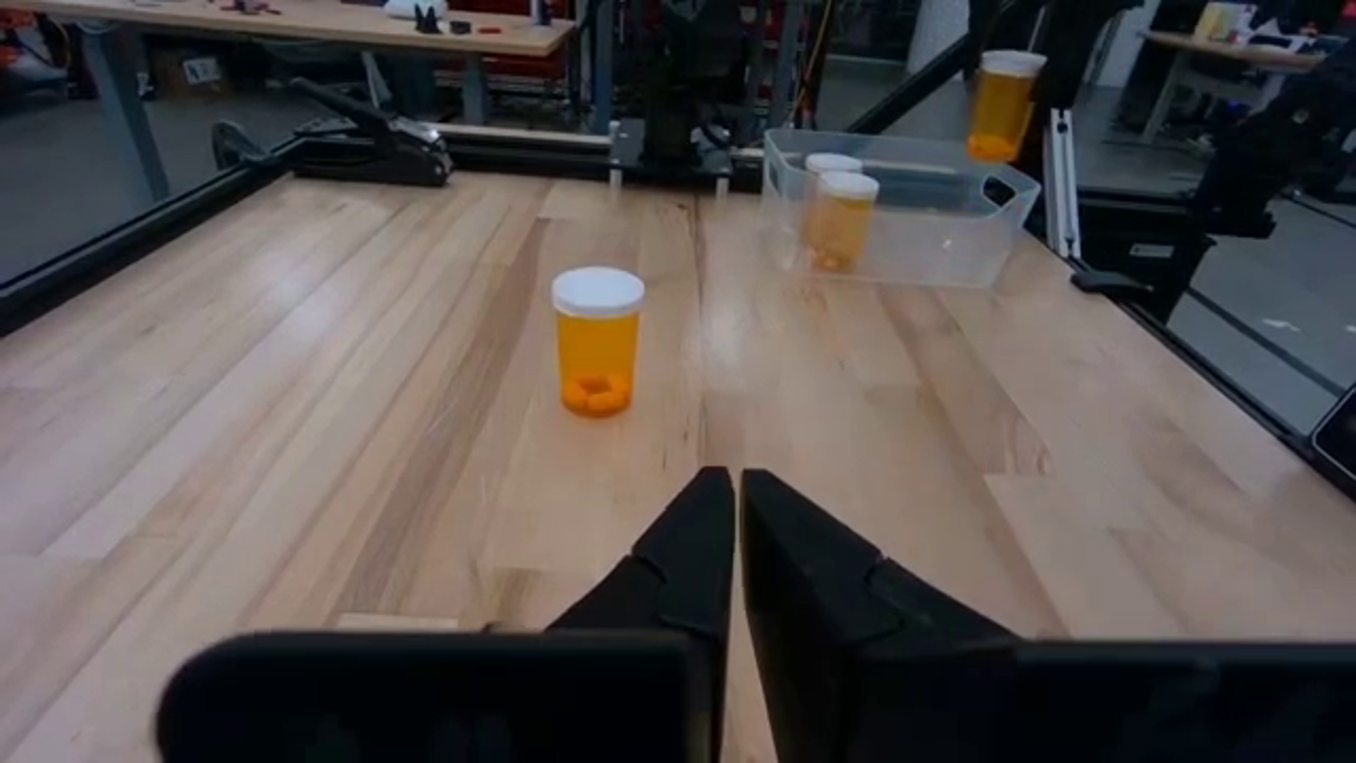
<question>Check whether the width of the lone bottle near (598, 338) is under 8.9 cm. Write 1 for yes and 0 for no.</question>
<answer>1</answer>
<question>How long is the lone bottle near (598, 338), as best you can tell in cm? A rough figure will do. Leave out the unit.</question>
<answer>8</answer>
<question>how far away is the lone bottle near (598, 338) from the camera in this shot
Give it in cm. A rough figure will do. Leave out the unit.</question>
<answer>34</answer>
